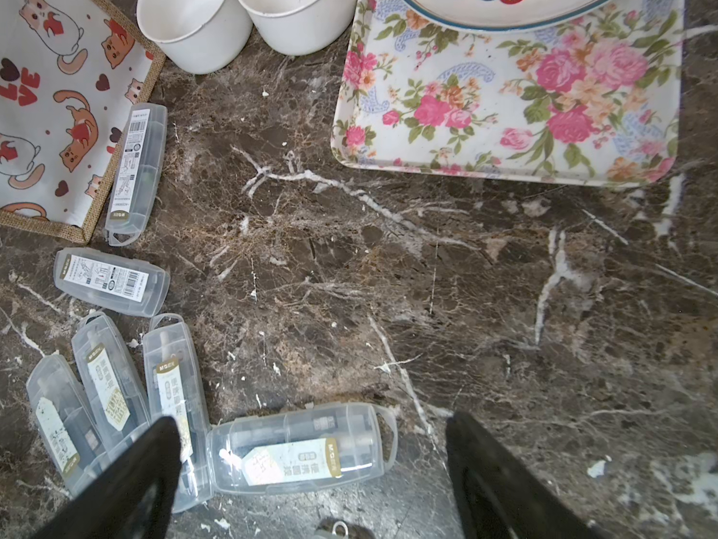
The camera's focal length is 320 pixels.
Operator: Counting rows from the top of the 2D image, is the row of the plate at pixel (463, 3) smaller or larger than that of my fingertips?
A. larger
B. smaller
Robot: B
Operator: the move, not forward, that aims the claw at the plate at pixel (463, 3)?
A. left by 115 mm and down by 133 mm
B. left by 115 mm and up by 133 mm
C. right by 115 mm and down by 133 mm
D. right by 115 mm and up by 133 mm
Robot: D
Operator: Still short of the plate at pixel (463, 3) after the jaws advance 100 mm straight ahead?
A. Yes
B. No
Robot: A
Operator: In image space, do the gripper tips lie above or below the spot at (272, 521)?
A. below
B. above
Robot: B
